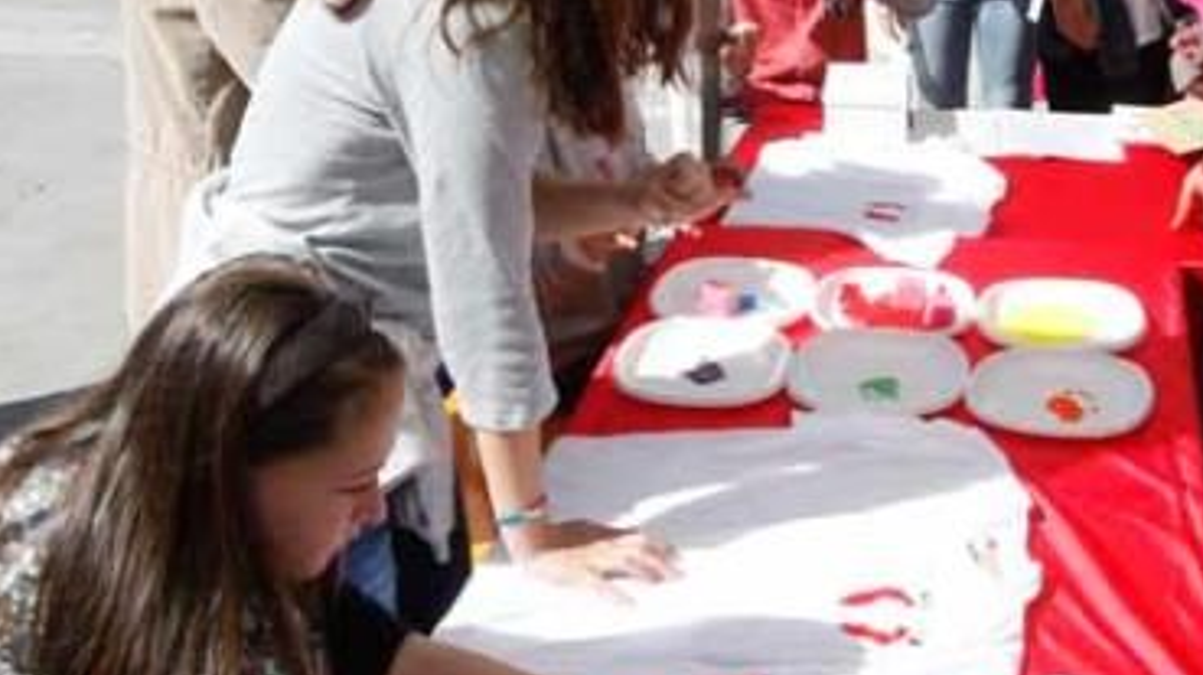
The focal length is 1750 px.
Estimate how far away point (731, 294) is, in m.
2.701
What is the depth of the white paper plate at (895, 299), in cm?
265.2
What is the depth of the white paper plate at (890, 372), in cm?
239.1
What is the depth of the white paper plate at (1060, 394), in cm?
231.6
